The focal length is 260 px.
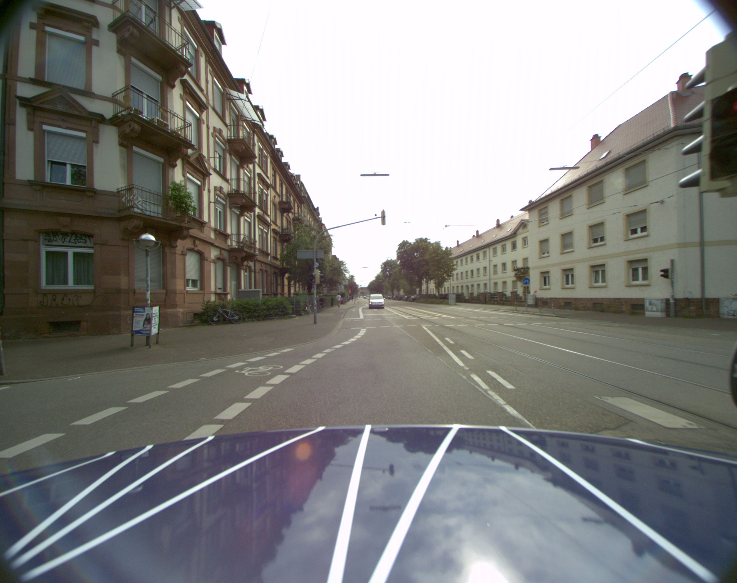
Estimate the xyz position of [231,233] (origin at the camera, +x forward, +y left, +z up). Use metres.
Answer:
(17.55, 9.23, 3.85)

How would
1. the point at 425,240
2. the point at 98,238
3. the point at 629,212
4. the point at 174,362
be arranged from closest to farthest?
1. the point at 174,362
2. the point at 98,238
3. the point at 629,212
4. the point at 425,240

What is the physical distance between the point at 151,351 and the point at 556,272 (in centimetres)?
2813

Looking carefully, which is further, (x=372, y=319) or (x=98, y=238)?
(x=372, y=319)

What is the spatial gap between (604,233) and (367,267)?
50655 mm

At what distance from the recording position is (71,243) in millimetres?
9653

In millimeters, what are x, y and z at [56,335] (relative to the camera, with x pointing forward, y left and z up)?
(9242, 11078, -1562)

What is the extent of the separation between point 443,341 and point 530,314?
51.1ft

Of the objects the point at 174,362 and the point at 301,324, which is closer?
the point at 174,362

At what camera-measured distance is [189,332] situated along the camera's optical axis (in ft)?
38.2

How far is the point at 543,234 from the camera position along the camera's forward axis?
24738mm

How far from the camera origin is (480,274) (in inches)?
1974

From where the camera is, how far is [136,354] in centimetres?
775

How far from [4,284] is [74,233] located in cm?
253

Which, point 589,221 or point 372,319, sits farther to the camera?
point 589,221

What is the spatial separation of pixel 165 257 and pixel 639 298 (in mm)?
26445

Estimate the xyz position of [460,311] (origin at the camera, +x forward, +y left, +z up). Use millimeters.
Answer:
(23016, -8065, -1819)

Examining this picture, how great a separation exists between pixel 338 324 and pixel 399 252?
127 feet

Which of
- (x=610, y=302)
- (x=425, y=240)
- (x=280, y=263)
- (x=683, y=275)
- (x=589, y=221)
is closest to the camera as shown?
(x=683, y=275)

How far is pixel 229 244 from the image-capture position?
1731 centimetres

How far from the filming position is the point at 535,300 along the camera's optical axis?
2575 centimetres

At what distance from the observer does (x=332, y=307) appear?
107 feet

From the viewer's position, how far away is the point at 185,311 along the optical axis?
12595 mm
